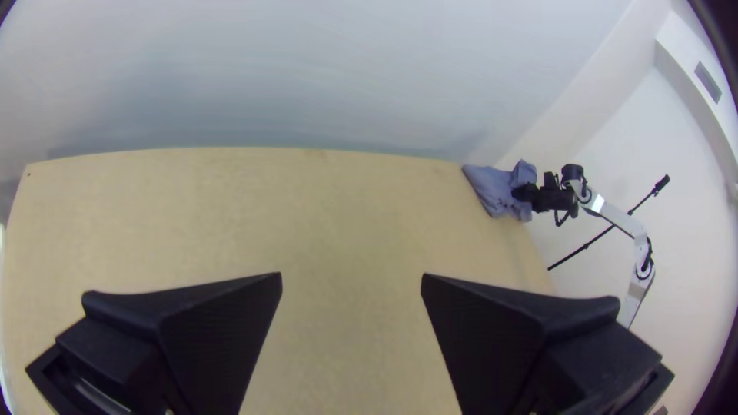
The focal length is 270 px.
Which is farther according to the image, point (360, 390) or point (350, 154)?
point (350, 154)

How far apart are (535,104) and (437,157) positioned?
45.8 centimetres

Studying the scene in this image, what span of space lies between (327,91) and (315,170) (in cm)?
18.9

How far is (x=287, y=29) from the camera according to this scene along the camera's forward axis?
1.191ft

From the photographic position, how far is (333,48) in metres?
0.425

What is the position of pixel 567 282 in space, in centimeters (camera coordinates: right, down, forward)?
(148.4, 47.7, 131.2)

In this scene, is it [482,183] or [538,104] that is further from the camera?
[538,104]

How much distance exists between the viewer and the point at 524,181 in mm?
649

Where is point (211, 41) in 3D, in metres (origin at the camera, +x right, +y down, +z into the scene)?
(-0.228, -0.282, 0.327)

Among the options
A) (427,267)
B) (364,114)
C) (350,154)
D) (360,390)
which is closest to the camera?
(360,390)

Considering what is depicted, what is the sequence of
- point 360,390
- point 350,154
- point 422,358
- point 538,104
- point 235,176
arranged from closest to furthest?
point 360,390
point 422,358
point 235,176
point 350,154
point 538,104

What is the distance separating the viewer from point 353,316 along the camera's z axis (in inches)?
13.03

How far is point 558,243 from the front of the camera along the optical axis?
1385 mm

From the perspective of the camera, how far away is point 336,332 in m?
0.309

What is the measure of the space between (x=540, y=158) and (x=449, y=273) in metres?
1.223

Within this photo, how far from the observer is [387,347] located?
1.056 ft

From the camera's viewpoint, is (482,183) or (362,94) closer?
(362,94)

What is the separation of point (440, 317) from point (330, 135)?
584 millimetres

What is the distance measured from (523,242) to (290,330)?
657mm

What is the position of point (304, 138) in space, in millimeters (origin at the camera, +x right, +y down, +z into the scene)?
(-107, -174, 602)

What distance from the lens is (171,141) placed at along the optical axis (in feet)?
1.470

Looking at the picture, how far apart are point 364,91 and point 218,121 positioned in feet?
1.034

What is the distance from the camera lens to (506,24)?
436 mm
